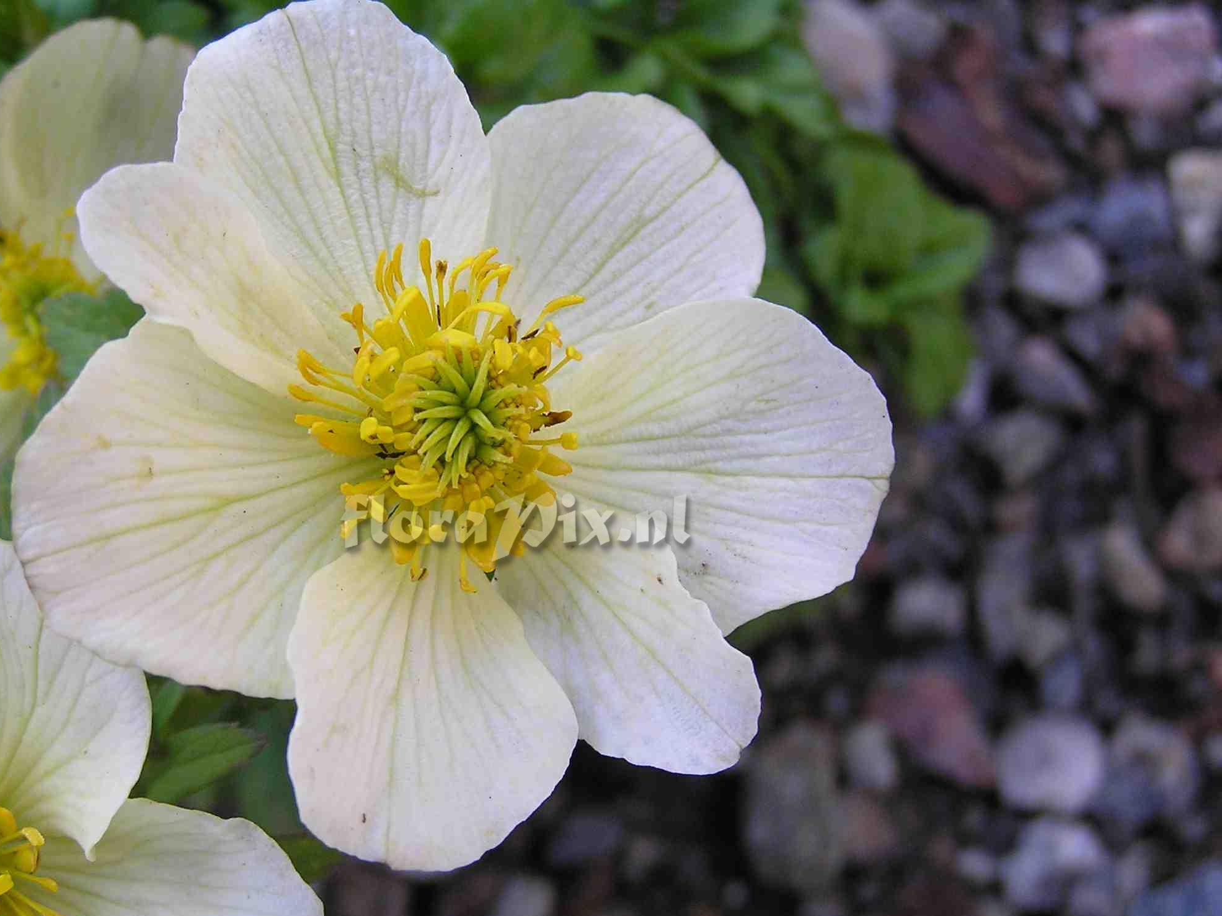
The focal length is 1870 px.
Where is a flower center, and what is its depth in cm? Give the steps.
Position in the image: (444, 402)
Endpoints: (427, 242), (467, 588)
Size in the image = sqrt((467 - 427)^2 + (588 - 242)^2) = 348 px
Actual size ≈ 1.7 cm
Distance = focal length * actual size / size in the image = 1870 * 1.7 / 348 = 9.1 cm
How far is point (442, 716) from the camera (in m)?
0.090
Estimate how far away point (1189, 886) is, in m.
0.152
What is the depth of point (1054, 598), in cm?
16.3
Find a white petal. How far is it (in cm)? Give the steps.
Position in the image: (178, 514)
Endpoints: (96, 353), (271, 697)
Size in the image = sqrt((271 - 96)^2 + (697 - 353)^2) = 386 px
Actual size ≈ 1.8 cm
Distance = focal length * actual size / size in the image = 1870 * 1.8 / 386 = 8.7 cm
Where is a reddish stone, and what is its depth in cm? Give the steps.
Position in the image: (978, 127)
Endpoints: (928, 69), (1032, 201)
Size in the image = sqrt((1032 - 928)^2 + (201 - 69)^2) = 168 px
Actual size ≈ 1.5 cm
Distance = focal length * actual size / size in the image = 1870 * 1.5 / 168 = 16.7 cm
